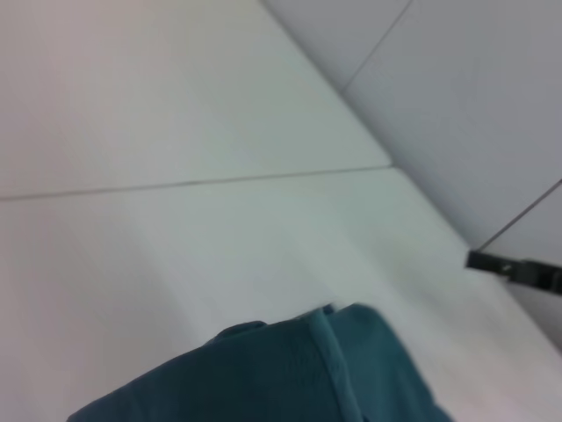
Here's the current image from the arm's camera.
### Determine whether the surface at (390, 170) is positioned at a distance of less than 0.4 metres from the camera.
no

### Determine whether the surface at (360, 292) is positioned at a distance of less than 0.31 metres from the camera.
no

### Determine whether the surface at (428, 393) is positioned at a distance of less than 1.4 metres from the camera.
yes

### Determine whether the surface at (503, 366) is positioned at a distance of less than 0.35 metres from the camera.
no

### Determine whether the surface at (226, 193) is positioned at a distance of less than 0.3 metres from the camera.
no

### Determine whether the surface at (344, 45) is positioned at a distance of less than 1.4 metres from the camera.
yes

